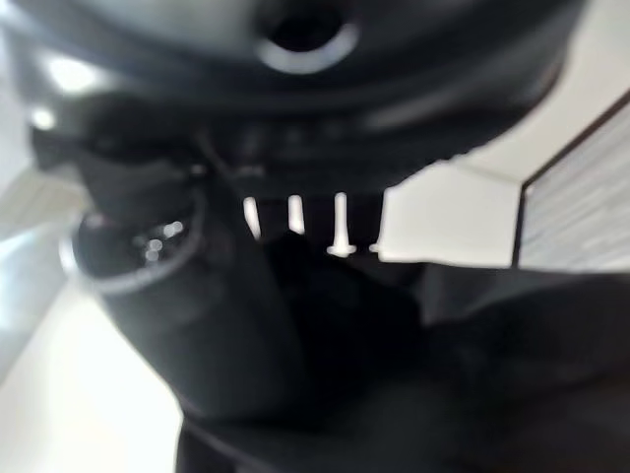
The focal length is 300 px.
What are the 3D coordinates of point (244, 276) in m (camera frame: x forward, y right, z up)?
(0.069, -0.016, -0.007)

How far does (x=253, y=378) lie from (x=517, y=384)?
7.0 centimetres

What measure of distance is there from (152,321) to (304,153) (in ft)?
0.159

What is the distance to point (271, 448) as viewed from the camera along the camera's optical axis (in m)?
0.077

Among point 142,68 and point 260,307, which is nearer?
point 142,68

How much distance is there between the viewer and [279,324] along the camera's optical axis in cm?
8.0

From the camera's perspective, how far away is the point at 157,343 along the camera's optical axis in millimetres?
67

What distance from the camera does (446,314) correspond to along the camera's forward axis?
4.03 inches

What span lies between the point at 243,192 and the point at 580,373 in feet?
0.325

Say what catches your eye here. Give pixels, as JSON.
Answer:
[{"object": "dark cloth", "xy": [472, 374]}]

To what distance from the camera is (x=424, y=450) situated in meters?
0.075

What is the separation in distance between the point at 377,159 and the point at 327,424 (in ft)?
0.234

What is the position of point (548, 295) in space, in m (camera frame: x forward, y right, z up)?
(0.088, 0.069, -0.014)

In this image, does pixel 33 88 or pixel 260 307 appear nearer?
pixel 33 88

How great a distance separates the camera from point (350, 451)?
7.7cm

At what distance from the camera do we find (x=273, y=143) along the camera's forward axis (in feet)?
0.197

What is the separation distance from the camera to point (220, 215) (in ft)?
0.204

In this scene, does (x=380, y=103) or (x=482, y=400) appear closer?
(x=380, y=103)
